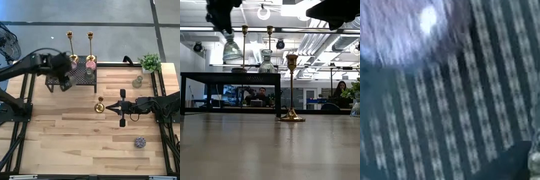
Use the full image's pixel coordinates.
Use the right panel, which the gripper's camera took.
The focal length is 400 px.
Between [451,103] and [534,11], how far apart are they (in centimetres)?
7.5

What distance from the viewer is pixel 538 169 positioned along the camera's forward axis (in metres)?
0.094

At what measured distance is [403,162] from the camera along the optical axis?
258 millimetres

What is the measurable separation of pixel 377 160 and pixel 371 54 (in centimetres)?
7.3

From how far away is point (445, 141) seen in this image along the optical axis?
0.249 m

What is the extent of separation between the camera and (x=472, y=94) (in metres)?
0.245

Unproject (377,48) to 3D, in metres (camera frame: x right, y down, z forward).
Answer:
(-0.035, -0.021, 0.223)

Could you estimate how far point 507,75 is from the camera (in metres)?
0.238

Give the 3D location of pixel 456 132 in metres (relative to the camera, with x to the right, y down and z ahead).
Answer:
(0.004, 0.026, 0.247)

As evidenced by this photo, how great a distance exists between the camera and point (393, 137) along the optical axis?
0.262 m

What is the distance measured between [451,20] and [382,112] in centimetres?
7.9

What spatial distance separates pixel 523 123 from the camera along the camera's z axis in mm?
231

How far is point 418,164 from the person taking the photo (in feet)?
0.832

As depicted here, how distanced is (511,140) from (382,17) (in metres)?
0.095

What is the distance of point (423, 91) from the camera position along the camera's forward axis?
257mm

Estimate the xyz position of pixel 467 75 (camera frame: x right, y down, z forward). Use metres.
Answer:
(0.011, -0.009, 0.247)
